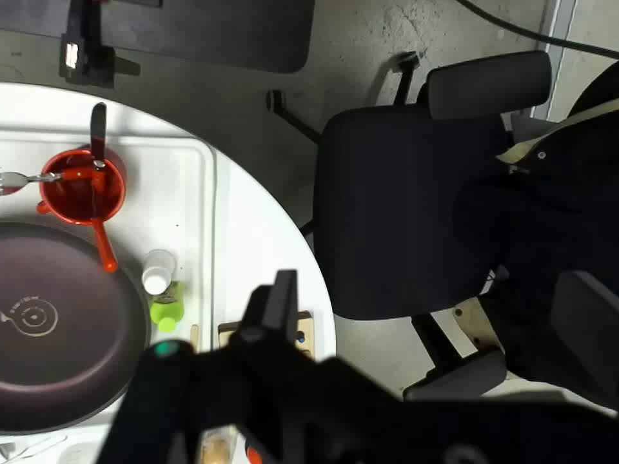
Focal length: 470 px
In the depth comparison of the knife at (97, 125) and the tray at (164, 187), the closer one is the knife.
